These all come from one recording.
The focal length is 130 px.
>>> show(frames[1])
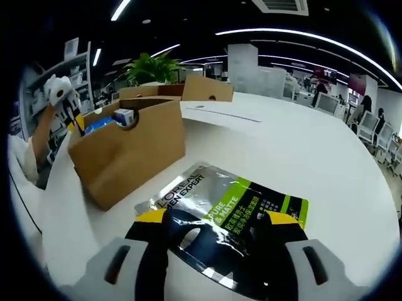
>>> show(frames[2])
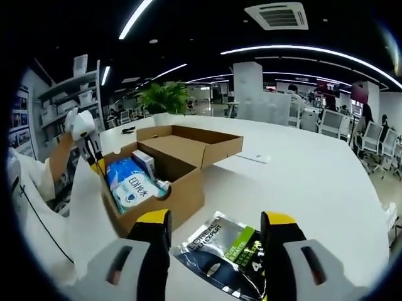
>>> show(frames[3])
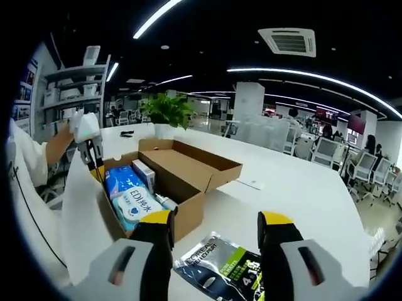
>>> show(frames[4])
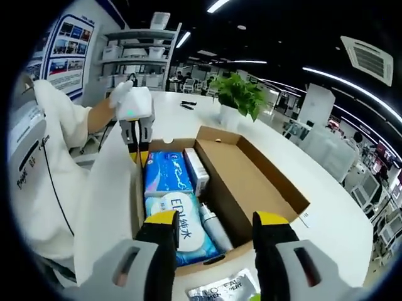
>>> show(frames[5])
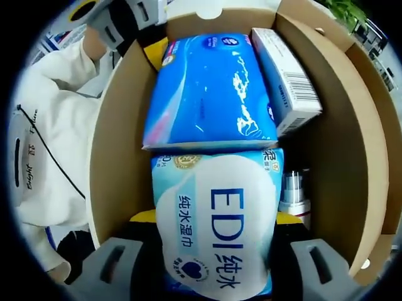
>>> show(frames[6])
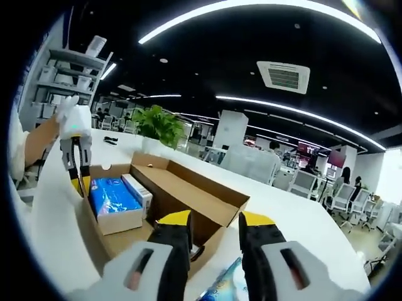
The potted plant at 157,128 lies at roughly 709 mm from the camera.
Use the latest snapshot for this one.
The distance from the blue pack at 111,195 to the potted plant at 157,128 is 571 mm.
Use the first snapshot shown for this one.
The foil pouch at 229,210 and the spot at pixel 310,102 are 2979 mm apart.
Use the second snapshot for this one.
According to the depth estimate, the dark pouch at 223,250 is 156 mm from the camera.
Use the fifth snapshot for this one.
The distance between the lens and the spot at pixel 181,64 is 94 mm.
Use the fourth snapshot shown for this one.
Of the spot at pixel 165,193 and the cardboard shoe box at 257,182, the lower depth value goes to the spot at pixel 165,193.
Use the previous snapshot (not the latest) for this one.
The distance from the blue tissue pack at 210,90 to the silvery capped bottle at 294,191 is 103 mm.
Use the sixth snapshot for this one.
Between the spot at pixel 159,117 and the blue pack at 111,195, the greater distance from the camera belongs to the spot at pixel 159,117.
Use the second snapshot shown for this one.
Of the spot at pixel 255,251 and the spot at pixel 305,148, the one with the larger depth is the spot at pixel 305,148.
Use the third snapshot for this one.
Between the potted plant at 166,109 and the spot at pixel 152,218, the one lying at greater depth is the potted plant at 166,109.
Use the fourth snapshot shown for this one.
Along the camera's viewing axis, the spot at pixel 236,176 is 277 mm out.
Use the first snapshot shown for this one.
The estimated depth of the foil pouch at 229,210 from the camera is 121 mm.
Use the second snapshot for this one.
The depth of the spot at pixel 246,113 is 1096 mm.
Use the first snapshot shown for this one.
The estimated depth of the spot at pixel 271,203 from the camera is 126 mm.
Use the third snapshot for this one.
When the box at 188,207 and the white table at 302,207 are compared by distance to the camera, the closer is the box.
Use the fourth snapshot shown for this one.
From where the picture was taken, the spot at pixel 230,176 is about 267 mm away.
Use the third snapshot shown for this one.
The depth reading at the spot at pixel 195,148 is 457 mm.
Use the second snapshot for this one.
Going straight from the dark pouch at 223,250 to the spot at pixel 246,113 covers 1101 mm.
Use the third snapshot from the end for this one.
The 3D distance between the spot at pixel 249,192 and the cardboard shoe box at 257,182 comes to 60 mm.
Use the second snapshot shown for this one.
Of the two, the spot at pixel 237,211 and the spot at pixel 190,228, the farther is the spot at pixel 237,211.
